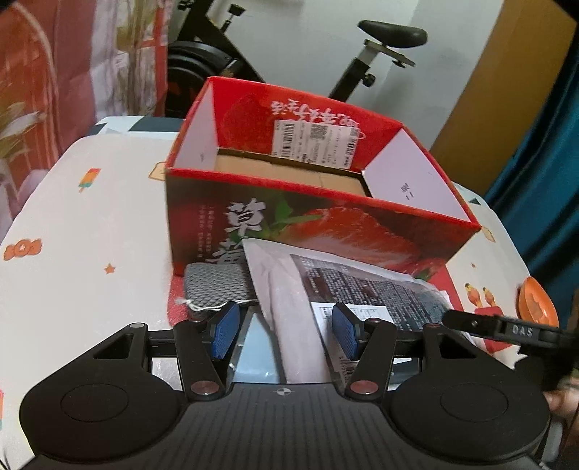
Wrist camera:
Quick check: how far is the open red strawberry box at pixel (x=318, y=231) from the spot at pixel (x=346, y=122) in mm? No need to be exact. Tell me briefly. Somewhere around 236 mm.
Quick check: how far is the exercise bike at pixel (x=384, y=47) from the grey knitted cloth at pixel (x=217, y=282) in mm? No need to be exact. Tell me briefly. Somewhere around 957 mm.
Quick check: how far is the spot at pixel (x=95, y=275) from the spot at pixel (x=187, y=366) in mm? No need to be exact. Tell me briefly. Somewhere around 227 mm.
